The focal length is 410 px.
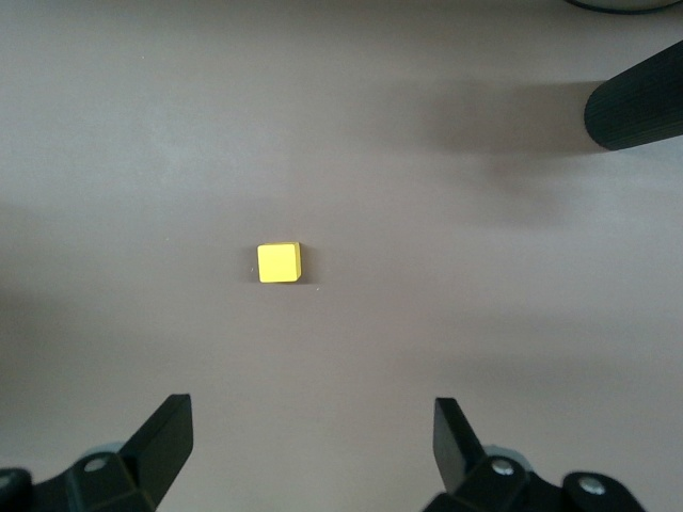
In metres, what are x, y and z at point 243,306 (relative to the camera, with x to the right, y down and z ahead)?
(-0.147, 0.072, 0.604)

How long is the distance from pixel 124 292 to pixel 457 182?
508 millimetres

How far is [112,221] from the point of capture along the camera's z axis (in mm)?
594

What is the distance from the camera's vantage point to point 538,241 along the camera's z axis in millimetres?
582

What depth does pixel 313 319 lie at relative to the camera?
60.4 cm

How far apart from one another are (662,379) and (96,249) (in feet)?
2.793

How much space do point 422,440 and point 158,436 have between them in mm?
572

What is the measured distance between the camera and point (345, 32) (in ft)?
1.825

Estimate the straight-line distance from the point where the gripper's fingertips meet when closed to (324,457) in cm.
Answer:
52.5

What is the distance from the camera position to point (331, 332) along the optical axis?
1.986 ft

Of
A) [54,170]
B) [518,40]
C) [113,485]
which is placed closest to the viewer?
[113,485]

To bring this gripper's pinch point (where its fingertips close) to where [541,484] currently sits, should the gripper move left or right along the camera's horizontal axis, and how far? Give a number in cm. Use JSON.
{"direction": "right", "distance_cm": 6.2}

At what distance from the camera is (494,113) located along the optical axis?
0.564 m

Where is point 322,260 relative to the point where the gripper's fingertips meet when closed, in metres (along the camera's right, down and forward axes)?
(-0.020, -0.055, 0.430)

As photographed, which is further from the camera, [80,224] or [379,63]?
[80,224]

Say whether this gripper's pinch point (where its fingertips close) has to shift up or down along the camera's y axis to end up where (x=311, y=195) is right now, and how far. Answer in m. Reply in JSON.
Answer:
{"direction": "up", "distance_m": 0.147}

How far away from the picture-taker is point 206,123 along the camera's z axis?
0.575m

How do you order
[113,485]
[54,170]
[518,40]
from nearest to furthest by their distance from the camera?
[113,485] → [518,40] → [54,170]

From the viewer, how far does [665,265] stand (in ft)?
1.907

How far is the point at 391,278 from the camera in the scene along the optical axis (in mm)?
594

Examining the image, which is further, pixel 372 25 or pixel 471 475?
pixel 372 25

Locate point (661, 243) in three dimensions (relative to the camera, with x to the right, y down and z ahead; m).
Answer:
(0.448, -0.020, 0.578)

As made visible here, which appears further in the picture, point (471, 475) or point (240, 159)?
point (240, 159)

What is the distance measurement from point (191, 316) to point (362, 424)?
30.1 cm

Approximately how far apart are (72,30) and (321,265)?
1.552ft

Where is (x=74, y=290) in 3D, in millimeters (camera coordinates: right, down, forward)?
(-401, 49, 608)

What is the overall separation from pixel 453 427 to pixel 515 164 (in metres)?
0.524
